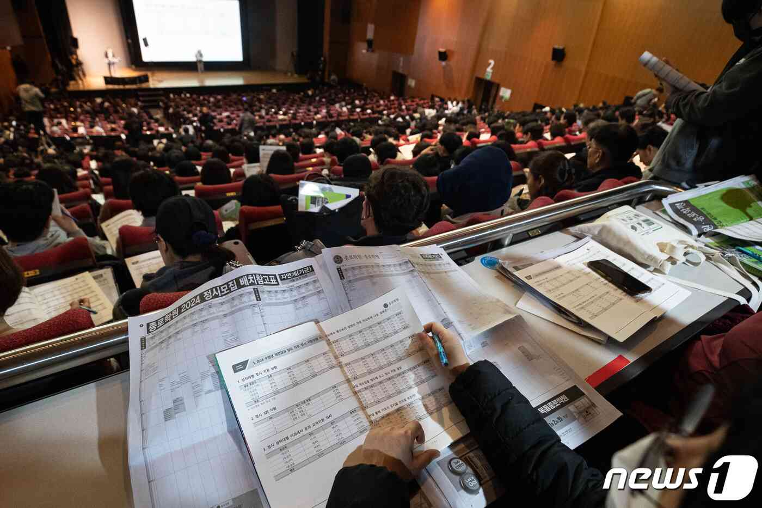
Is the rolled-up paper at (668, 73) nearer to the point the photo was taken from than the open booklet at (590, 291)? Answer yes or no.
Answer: No.
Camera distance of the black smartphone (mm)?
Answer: 869 mm.
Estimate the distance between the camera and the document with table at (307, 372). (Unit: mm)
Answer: 598 mm.
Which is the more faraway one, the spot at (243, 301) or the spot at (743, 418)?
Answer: The spot at (243, 301).
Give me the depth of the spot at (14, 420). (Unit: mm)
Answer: 575 mm.
